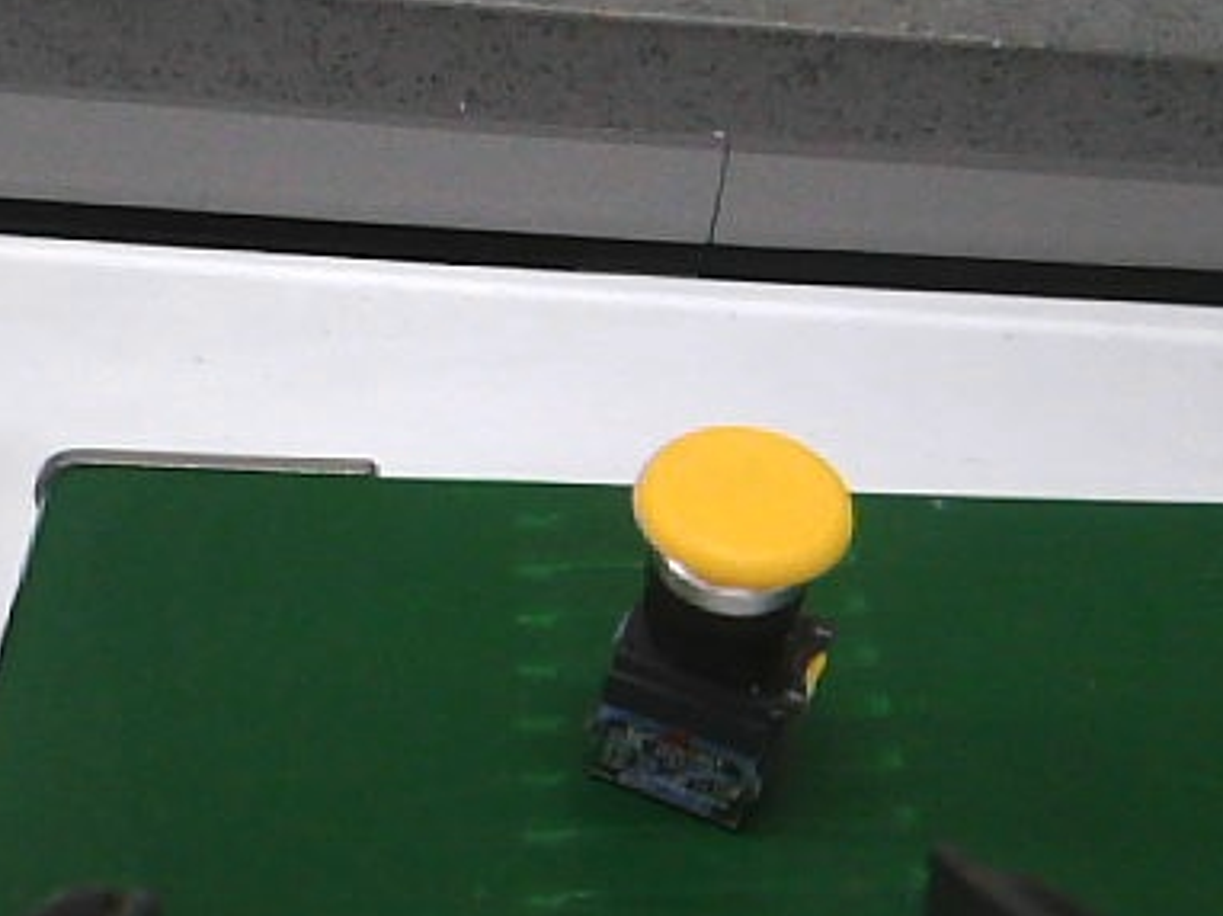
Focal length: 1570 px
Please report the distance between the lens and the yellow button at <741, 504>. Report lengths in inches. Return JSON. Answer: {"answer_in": 10.8}
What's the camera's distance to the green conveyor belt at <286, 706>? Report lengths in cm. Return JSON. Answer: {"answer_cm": 33.0}
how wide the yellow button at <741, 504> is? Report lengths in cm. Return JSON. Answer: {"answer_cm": 3.8}
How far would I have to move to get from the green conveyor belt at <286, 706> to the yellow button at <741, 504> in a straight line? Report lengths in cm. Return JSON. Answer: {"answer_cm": 11.1}
